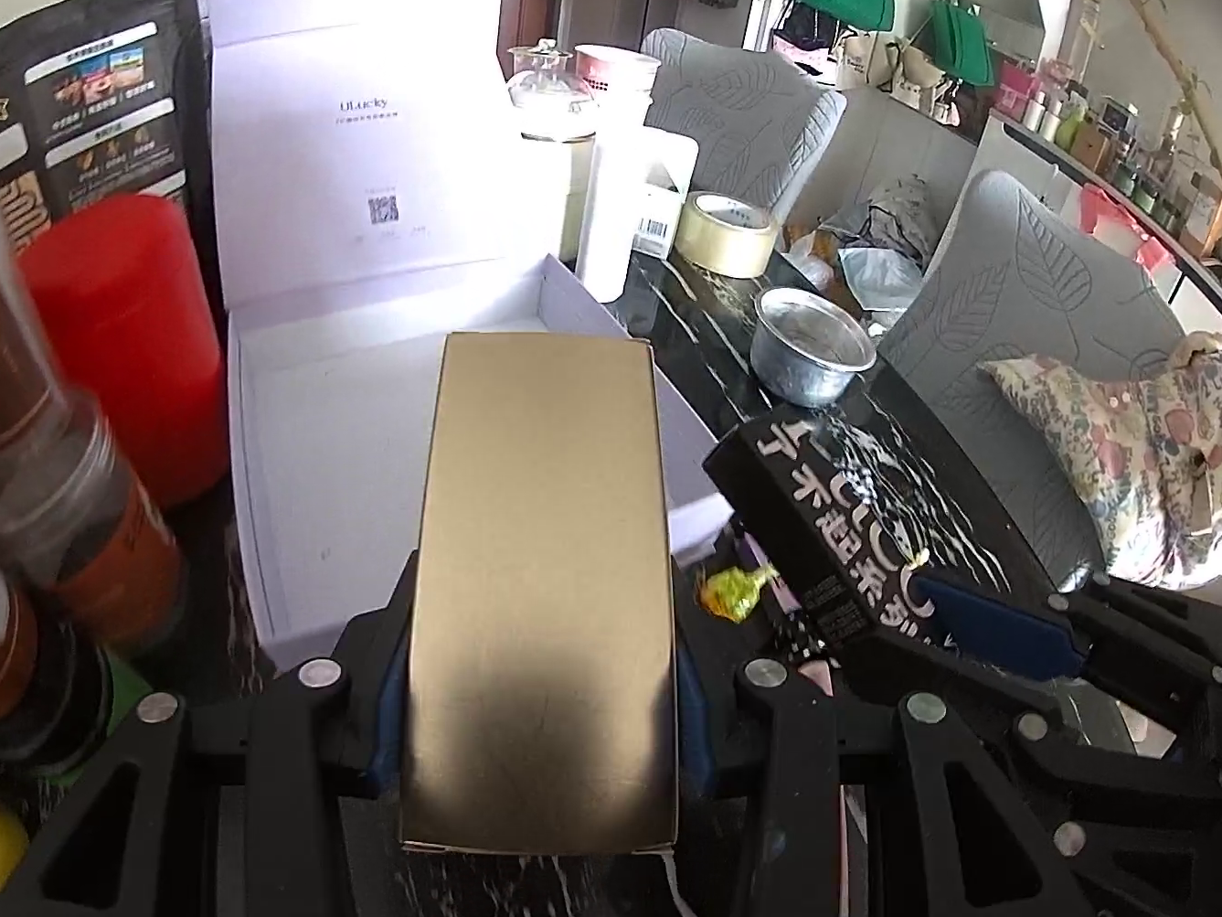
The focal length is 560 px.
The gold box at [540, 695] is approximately 4.3 cm in width.
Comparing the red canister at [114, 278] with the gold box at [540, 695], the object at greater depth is the red canister.
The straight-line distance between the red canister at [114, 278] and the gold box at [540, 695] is 22.7 cm.
